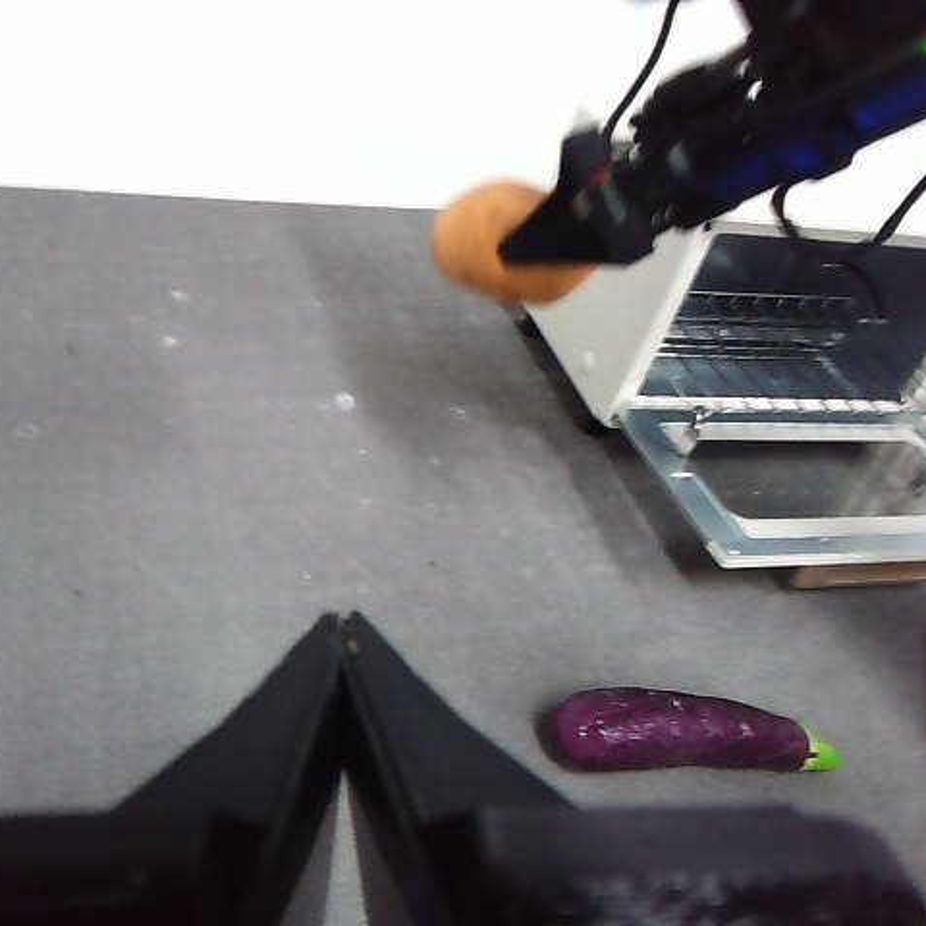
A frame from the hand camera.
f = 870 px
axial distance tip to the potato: 39.1 cm
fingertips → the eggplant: 38.8 cm
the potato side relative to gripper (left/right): right
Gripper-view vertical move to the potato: up
